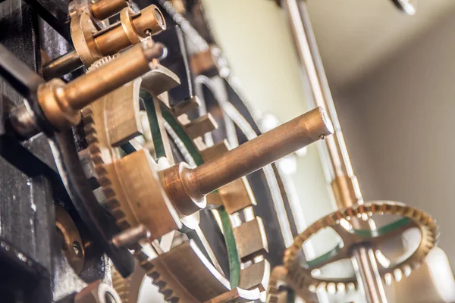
| longest extent of the brass gear at [362, 213] | 13.8cm. |
| sensor-to-brass gear at [362, 213] distance | 84.4cm. |
| Distance (the brass fitting at [243, 160], the brass gear at [362, 213]) | 22.3cm. |
